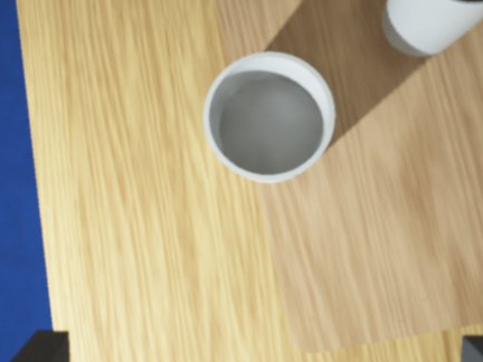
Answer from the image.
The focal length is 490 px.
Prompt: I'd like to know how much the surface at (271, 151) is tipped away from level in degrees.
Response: 0

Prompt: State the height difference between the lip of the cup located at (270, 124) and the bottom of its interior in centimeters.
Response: 5.0

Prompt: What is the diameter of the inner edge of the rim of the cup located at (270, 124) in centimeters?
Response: 7.3

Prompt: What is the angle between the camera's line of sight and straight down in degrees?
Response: 5

